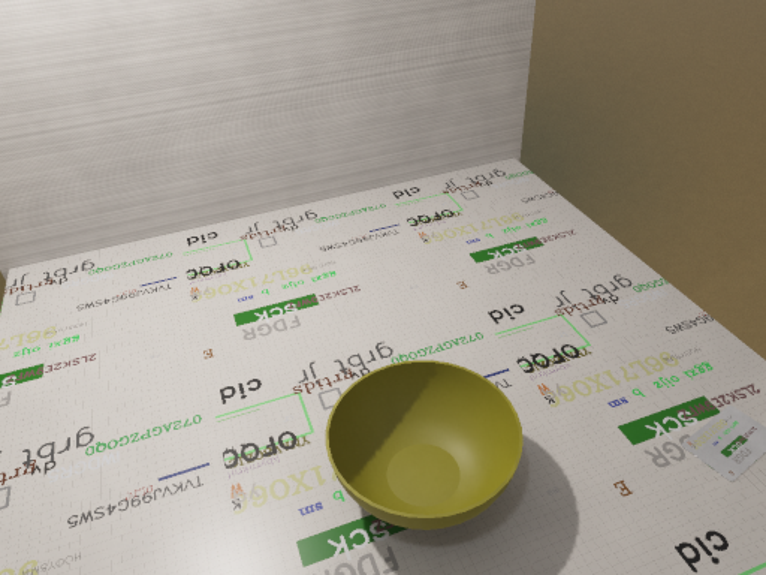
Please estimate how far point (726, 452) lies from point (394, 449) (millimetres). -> 324 millimeters
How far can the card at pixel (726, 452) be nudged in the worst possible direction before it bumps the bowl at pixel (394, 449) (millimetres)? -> 181 millimeters
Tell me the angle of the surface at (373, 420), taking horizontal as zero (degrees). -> 53 degrees
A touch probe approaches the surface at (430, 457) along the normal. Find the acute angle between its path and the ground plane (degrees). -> 90 degrees
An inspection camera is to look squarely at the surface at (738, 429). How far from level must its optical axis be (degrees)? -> 90 degrees
